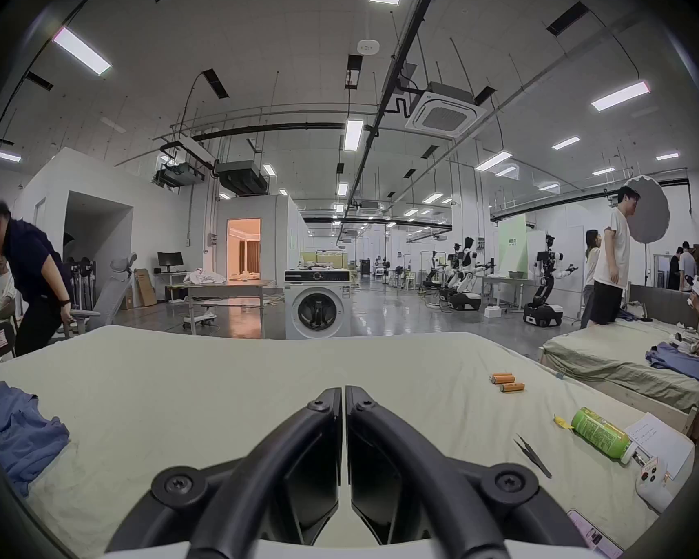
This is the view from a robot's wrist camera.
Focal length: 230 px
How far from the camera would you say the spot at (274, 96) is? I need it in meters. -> 4.496 meters
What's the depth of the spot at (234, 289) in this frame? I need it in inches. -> 76.0 inches
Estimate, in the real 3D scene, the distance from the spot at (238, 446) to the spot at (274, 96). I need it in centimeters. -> 670.9 centimeters
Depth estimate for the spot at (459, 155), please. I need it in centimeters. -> 634.4 centimeters
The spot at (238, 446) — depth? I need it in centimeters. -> 30.8 centimeters
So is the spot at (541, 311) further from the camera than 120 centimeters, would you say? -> yes
